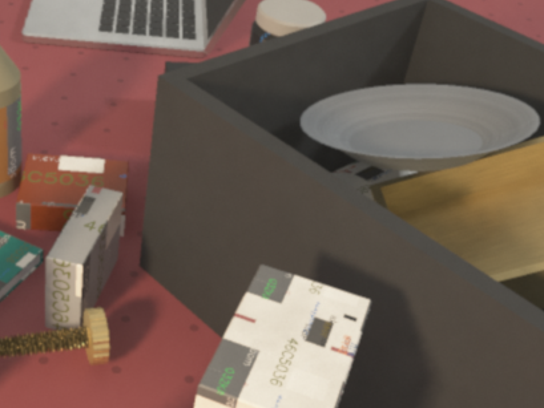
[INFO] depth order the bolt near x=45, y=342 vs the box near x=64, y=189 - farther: box
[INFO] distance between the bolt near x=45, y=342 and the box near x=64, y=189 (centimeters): 17.0
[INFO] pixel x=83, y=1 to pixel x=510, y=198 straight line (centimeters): 60.8
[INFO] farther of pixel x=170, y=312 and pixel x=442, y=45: pixel x=442, y=45
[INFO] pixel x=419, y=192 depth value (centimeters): 63.4
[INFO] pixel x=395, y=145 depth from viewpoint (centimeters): 64.5
